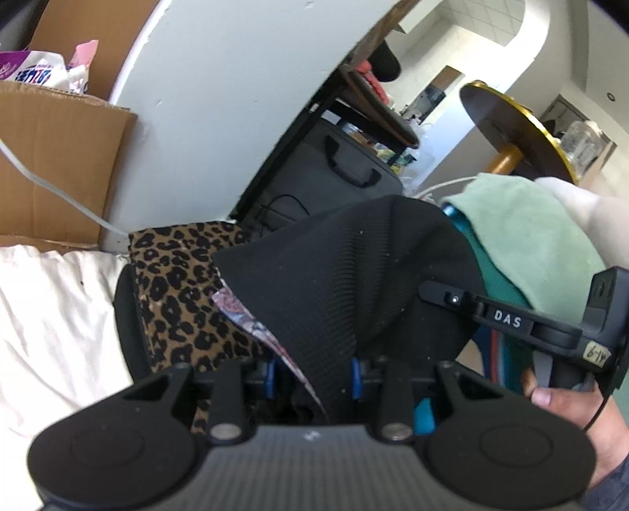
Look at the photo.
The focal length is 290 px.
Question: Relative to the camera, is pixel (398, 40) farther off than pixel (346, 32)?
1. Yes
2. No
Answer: 1

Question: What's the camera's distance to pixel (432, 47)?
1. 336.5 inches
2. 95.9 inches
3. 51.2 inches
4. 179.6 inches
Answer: 2

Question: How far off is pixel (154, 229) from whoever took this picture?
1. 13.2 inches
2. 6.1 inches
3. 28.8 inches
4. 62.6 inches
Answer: 1

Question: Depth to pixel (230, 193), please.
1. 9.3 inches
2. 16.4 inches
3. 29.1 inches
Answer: 2

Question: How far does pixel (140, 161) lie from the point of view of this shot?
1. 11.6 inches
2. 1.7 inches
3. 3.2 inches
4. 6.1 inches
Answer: 1

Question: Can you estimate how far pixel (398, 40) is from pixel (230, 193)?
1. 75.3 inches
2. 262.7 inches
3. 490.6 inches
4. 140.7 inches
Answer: 4

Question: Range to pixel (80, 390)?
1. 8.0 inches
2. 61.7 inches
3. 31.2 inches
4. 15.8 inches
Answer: 1

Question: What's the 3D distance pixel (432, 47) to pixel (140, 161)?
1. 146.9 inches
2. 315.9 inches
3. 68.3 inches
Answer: 1

